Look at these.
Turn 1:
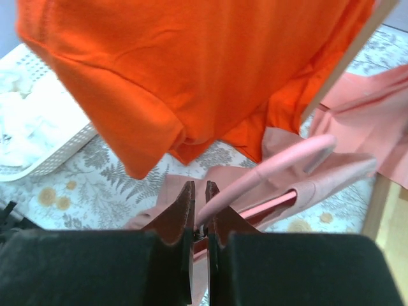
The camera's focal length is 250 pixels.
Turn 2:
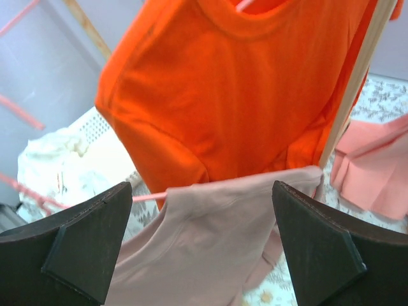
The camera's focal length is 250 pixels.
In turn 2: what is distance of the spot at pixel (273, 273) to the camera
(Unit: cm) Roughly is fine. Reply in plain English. The depth of the spot at pixel (273, 273) is 46 centimetres.
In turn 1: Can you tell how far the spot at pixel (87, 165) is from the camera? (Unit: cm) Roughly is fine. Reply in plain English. The spot at pixel (87, 165) is at a depth of 52 centimetres.
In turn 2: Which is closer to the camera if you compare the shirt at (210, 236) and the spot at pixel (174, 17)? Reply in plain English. Of the spot at pixel (174, 17) and the shirt at (210, 236), the one nearer the lens is the spot at pixel (174, 17).
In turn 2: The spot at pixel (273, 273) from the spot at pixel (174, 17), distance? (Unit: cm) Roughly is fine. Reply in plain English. Straight-line distance, the spot at pixel (273, 273) to the spot at pixel (174, 17): 45 centimetres.
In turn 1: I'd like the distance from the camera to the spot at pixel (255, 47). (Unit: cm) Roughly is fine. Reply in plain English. The camera is separated from the spot at pixel (255, 47) by 28 centimetres.
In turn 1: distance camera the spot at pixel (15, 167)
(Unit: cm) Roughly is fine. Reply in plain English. The camera depth at the spot at pixel (15, 167) is 48 centimetres.
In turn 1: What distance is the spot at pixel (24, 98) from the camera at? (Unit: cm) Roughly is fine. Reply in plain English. The z-distance from the camera to the spot at pixel (24, 98) is 51 centimetres.
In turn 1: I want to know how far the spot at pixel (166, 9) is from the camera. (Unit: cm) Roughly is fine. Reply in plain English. Seen from the camera, the spot at pixel (166, 9) lies at a depth of 16 centimetres.
